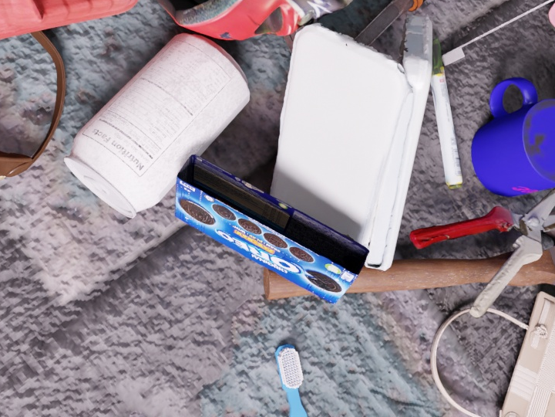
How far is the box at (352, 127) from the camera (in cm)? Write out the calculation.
Endpoints: (411, 16), (369, 268)
Actual size ≈ 19.8 cm
Apparent size = √((411 − 369)² + (268 − 16)²) = 255 px
Focal length ≈ 710 px
Distance from the camera = focal length × actual size / apparent size = 710 × 19.8 / 255 = 55.1 cm
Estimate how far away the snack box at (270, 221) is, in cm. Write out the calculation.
Endpoints: (176, 180), (356, 277)
Actual size ≈ 15.7 cm
Apparent size = √((356 − 176)² + (277 − 180)²) = 204 px
Distance from the camera = focal length × actual size / apparent size = 710 × 15.7 / 204 = 54.6 cm
